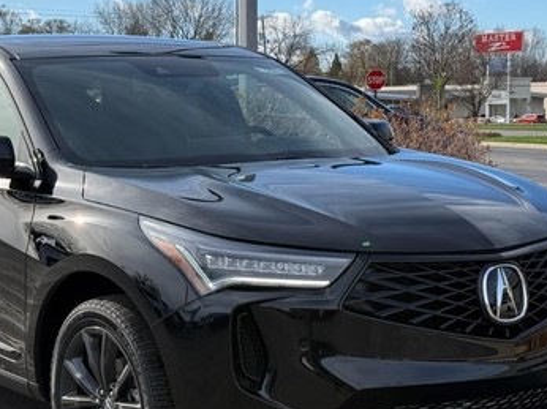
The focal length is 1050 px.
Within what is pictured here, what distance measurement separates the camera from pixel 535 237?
3674mm

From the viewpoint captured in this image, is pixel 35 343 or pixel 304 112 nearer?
pixel 35 343

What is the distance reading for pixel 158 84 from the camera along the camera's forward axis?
4.75 meters

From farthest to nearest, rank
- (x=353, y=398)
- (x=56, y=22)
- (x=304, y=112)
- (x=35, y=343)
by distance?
(x=56, y=22) → (x=304, y=112) → (x=35, y=343) → (x=353, y=398)

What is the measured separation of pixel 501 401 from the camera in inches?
140

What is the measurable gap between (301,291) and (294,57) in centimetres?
6711

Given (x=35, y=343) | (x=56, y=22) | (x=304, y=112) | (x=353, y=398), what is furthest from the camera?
(x=56, y=22)

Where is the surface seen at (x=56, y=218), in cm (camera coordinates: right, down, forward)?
(-82, 5, 394)

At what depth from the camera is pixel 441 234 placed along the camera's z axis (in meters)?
3.46

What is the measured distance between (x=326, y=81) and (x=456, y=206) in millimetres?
11135

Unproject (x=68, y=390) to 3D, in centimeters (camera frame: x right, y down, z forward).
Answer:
(-78, 71, 394)

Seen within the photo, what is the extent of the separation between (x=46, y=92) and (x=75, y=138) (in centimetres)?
33

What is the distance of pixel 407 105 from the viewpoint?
13728 mm

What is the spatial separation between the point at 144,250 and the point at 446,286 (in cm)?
101

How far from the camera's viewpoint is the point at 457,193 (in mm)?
3887

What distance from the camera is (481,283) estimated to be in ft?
11.2

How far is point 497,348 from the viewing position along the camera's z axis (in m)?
3.43

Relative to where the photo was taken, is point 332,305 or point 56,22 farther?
point 56,22

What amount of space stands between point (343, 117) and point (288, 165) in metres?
1.13

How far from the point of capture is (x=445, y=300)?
11.1ft

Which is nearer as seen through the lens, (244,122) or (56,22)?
(244,122)

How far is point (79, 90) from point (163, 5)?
229 feet

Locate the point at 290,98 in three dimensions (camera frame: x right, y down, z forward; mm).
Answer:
(81, -523, 5203)
